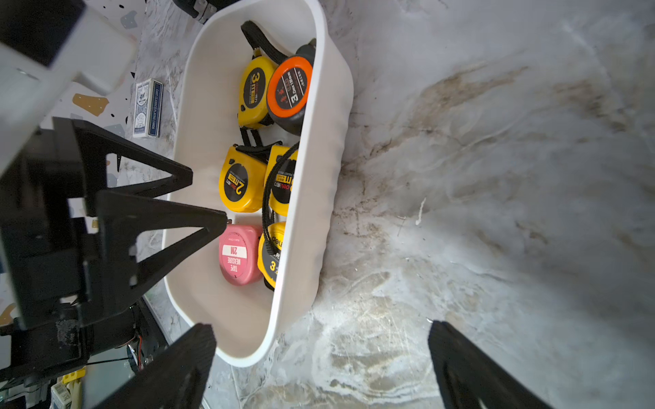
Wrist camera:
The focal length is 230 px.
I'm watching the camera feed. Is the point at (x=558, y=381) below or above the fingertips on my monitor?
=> The point at (x=558, y=381) appears below the fingertips in the frame.
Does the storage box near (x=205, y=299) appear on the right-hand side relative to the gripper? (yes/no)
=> no
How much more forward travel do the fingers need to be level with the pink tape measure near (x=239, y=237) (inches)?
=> The pink tape measure near (x=239, y=237): 4.9 in.
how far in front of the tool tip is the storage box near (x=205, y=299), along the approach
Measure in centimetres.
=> Looks like 9.2 cm.
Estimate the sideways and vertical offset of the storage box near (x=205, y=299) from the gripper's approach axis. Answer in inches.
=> In the tool frame, pointing the fingers straight at the storage box near (x=205, y=299) calls for a shift of 4.4 in to the left and 3.3 in down.
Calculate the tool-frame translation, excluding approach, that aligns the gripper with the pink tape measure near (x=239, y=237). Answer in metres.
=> It's 0.083 m to the left and 0.042 m down.
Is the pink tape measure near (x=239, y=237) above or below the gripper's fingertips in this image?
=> In the image, the pink tape measure near (x=239, y=237) is above the gripper's fingertips.
